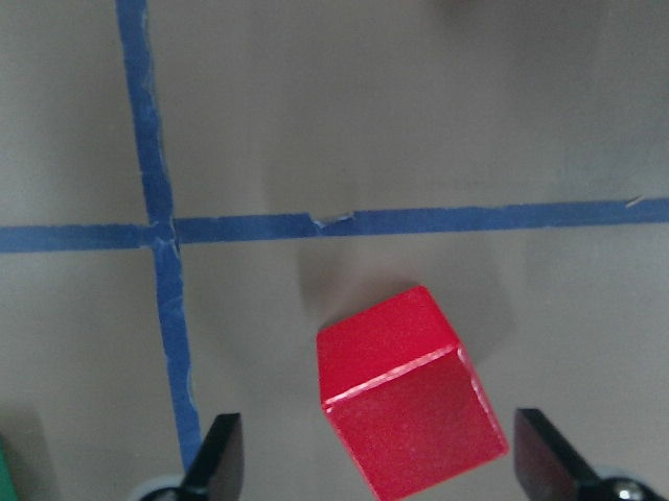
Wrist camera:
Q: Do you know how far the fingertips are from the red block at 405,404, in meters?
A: Approximately 0.014 meters
